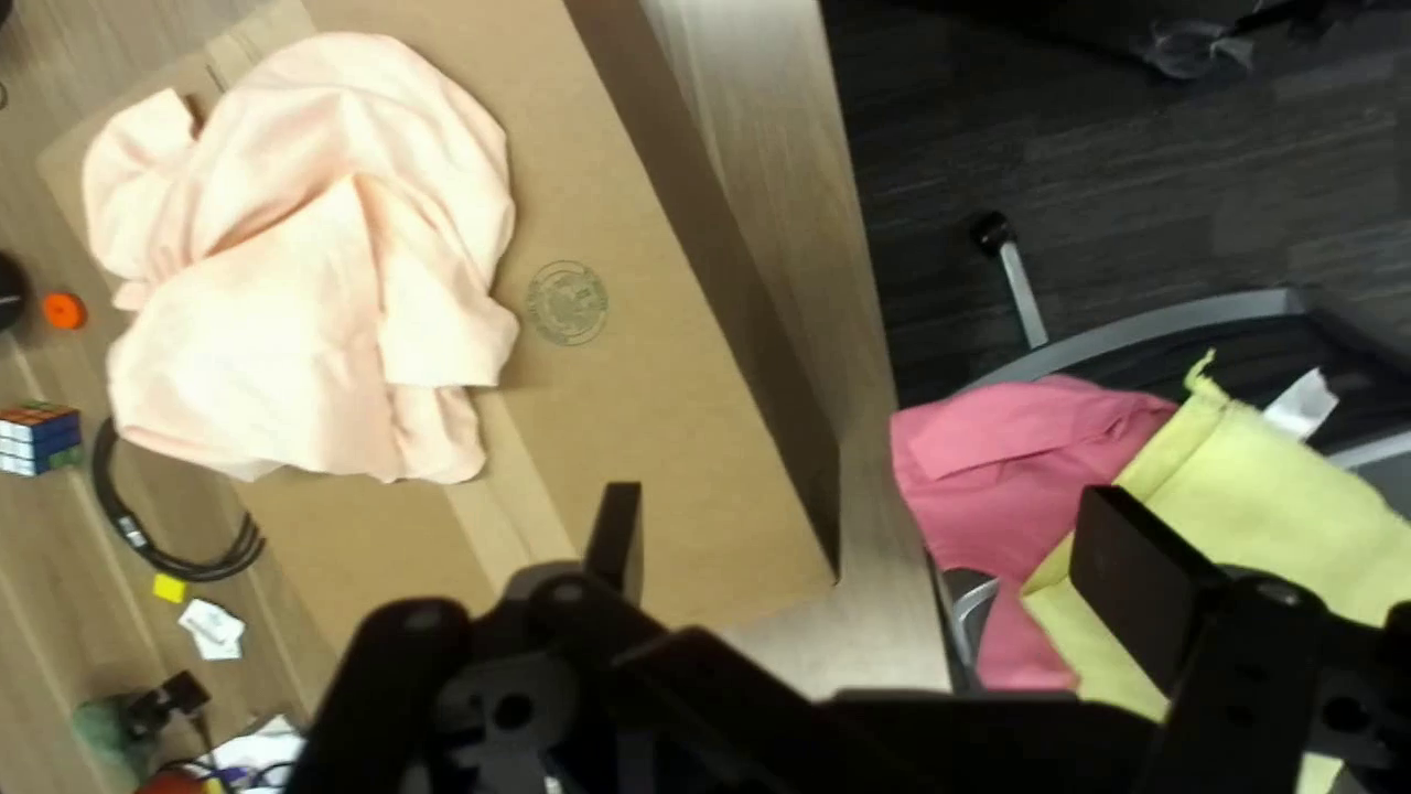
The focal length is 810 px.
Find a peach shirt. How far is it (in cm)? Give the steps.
Location: (310, 286)
Edges: (278, 48), (290, 466)
Apparent span = √((290 - 278)² + (466 - 48)²) = 418 px
Actual span ≈ 23.6 cm
Depth = focal length · actual span / apparent span = 810 · 23.6 / 418 = 45.7 cm
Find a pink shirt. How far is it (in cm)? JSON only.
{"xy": [992, 474], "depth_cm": 42.5}
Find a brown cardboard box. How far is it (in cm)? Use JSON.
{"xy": [684, 386], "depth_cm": 48.6}
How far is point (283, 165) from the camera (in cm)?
43.3
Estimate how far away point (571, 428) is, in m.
0.505
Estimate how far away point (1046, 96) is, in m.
1.295
